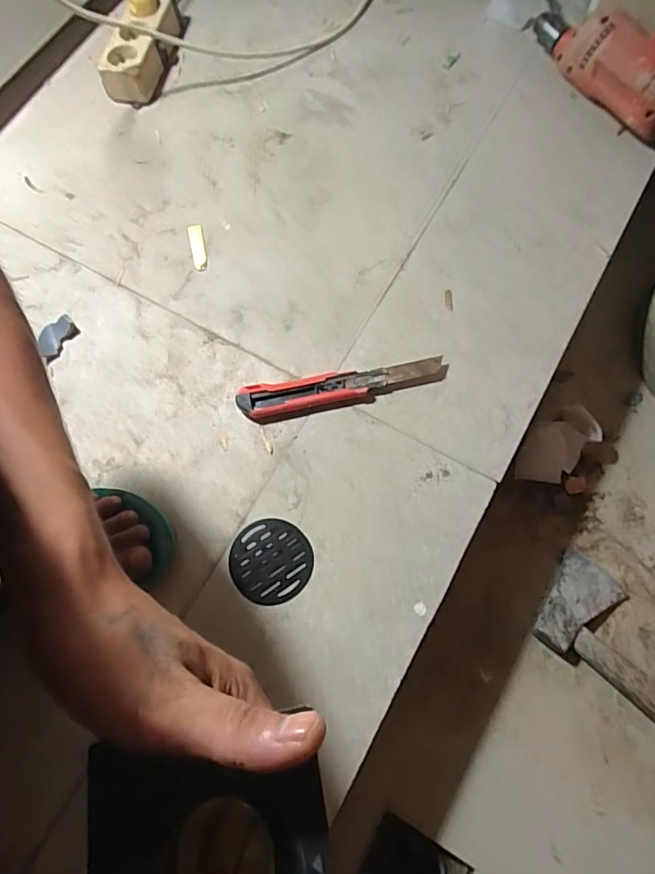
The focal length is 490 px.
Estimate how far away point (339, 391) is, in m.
0.494
